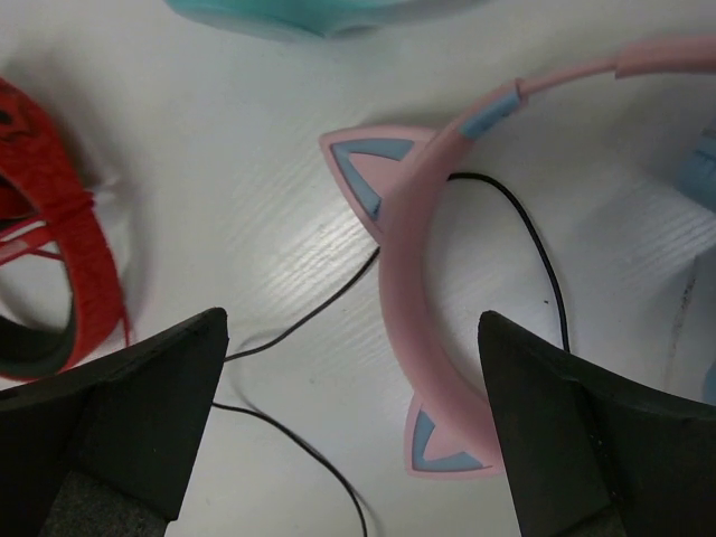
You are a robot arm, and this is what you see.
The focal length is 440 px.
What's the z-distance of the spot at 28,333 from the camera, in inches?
11.9 inches

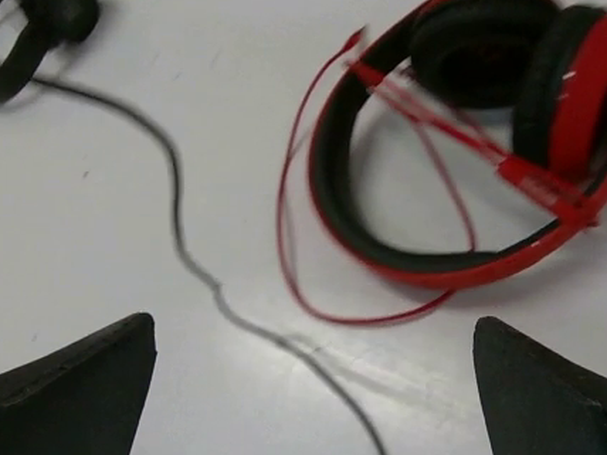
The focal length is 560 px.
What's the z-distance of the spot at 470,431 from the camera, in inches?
10.7 inches

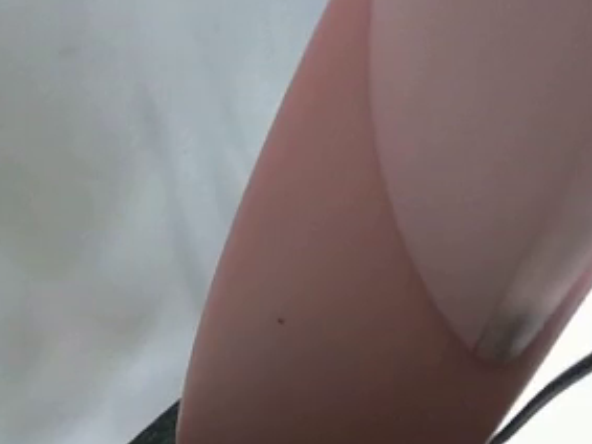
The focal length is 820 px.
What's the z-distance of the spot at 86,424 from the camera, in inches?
7.2 inches

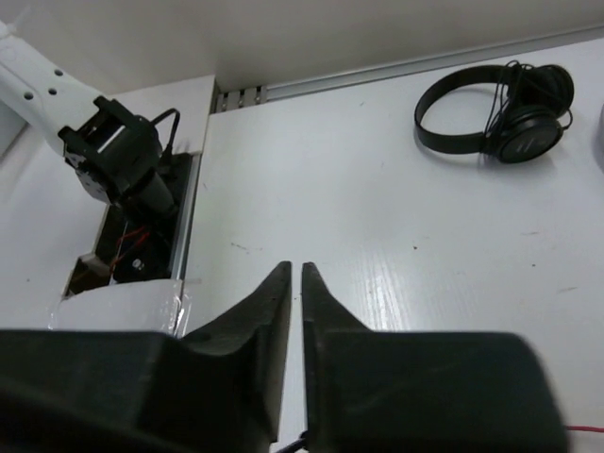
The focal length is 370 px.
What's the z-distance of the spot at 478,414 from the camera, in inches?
1.2 inches

